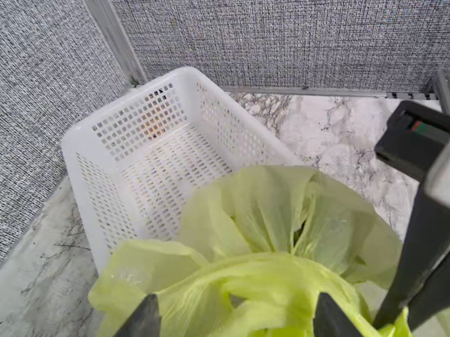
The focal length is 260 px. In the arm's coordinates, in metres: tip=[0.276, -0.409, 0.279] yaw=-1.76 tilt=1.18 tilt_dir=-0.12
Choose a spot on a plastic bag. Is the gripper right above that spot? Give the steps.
Plastic bag: at (282, 236)
Where the gripper would land: (243, 323)
Gap right in the image ≈ 0.023 m
Gap up in the image ≈ 0.049 m
Image right, in the arm's axes = (cos(yaw), sin(yaw)) = (cos(-1.76), sin(-1.76)) = (-0.188, -0.982)
Image up, in the arm's axes = (-sin(yaw), cos(yaw)) = (0.982, -0.188)
Move = gap right × image right + gap up × image up = 0.023 × (-0.188, -0.982) + 0.049 × (0.982, -0.188) = (0.044, -0.032) m
Target = tip + move = (0.276, -0.409) + (0.044, -0.032) = (0.320, -0.441) m
Length of the move = √(0.044² + (-0.032)²) = 0.054 m
Lined up (within 0.02 m)? 0.054 ≥ 0.02, so no
